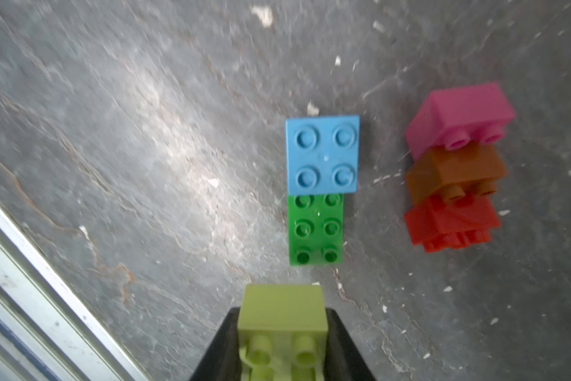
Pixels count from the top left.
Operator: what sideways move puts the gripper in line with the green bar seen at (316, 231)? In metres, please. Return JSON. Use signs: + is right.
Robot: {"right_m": 0.016}
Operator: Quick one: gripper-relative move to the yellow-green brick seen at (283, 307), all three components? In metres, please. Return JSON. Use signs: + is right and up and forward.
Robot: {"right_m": -0.002, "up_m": 0.013, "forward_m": -0.005}
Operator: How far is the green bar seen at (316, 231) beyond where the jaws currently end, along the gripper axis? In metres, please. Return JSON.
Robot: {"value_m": 0.045}
